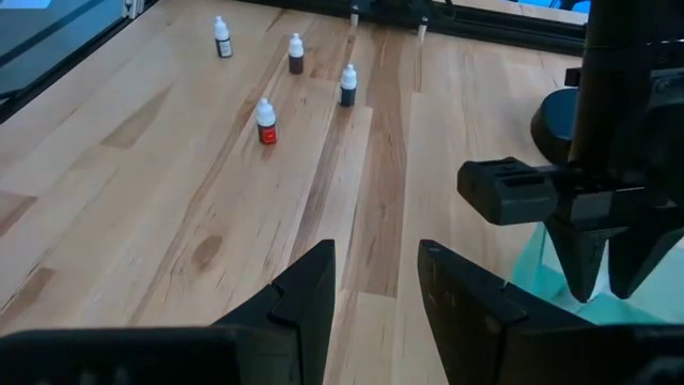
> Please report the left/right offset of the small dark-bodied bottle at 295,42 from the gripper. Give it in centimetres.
left: 7.6 centimetres
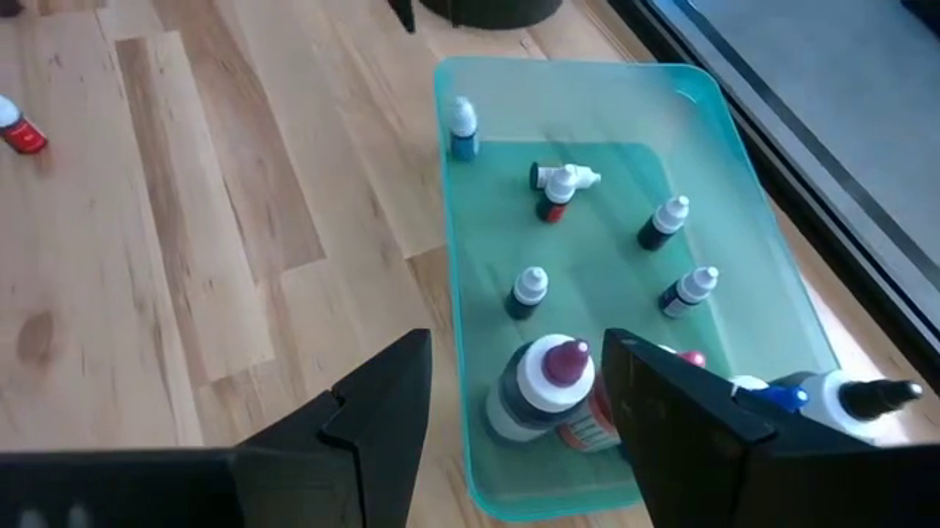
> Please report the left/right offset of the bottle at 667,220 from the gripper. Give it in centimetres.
right: 10.7 centimetres
